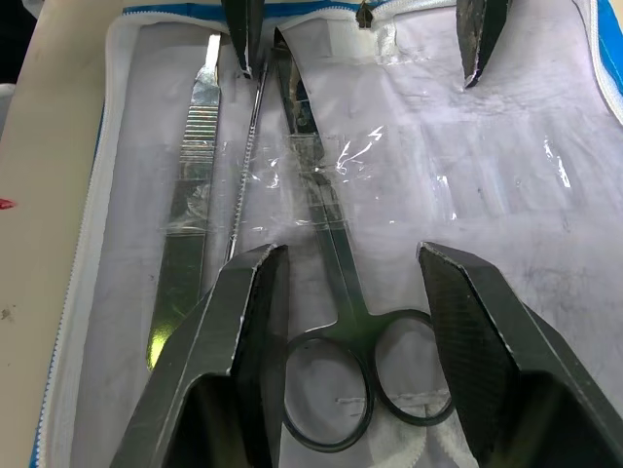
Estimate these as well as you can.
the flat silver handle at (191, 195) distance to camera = 112 millimetres
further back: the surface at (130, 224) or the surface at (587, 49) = the surface at (587, 49)
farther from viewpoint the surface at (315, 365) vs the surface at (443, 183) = the surface at (443, 183)
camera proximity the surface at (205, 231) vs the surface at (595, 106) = the surface at (205, 231)
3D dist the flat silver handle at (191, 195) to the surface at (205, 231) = 13 millimetres
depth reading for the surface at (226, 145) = 120 millimetres
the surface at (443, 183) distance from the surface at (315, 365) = 66 millimetres
